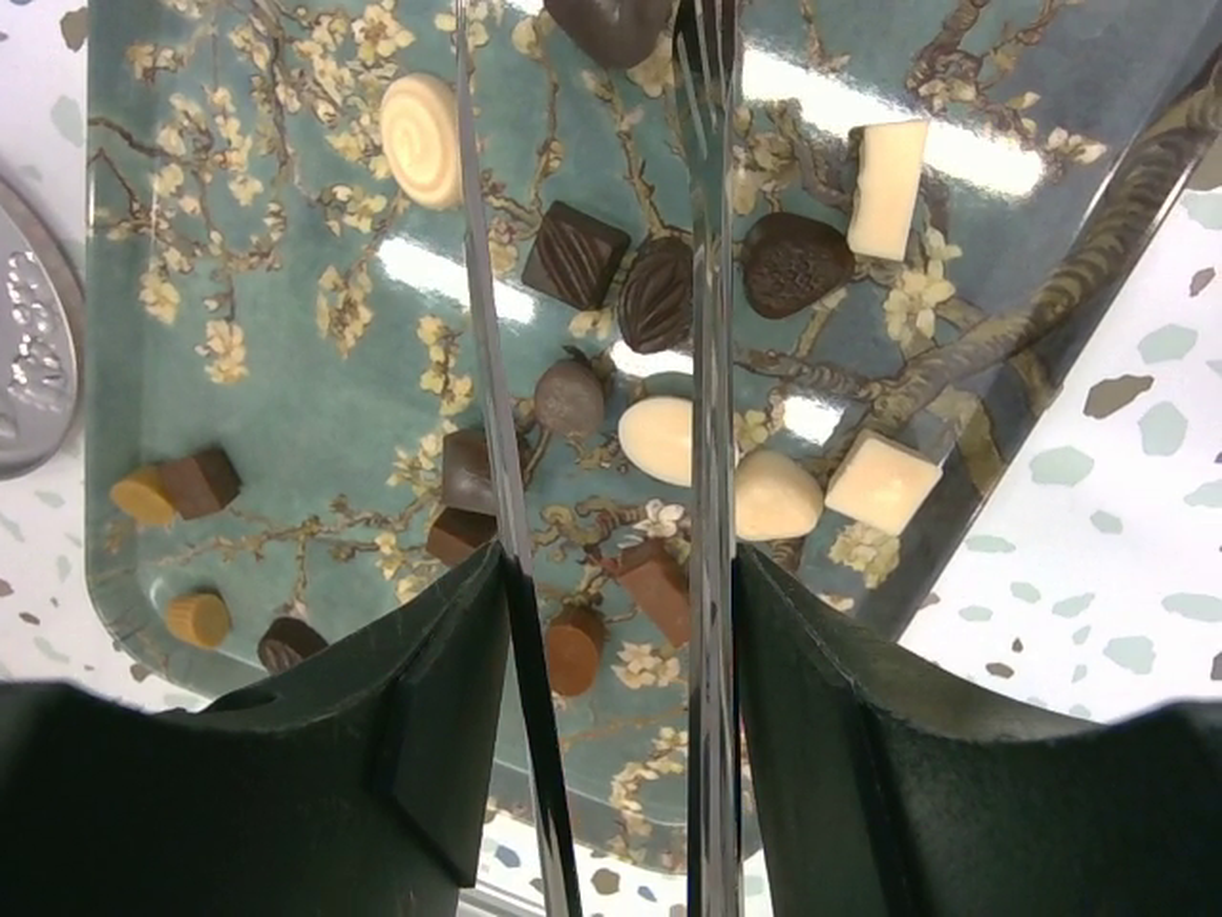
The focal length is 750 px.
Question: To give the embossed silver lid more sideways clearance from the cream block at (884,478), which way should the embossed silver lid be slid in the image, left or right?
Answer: left

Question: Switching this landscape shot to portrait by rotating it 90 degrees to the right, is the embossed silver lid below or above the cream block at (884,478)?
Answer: above

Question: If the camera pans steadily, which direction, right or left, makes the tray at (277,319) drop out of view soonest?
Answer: right

